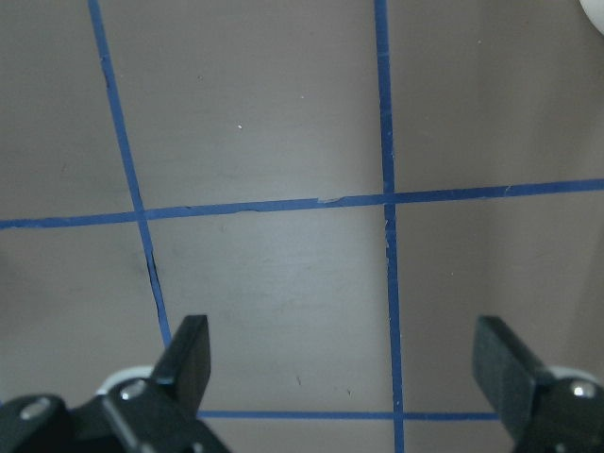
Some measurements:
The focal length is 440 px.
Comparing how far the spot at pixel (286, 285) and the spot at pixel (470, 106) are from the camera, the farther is the spot at pixel (286, 285).
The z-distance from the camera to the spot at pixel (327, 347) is 43.2 cm.
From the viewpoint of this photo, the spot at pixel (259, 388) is 45.2 cm away.
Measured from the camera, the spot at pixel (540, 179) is 37.1 cm away.
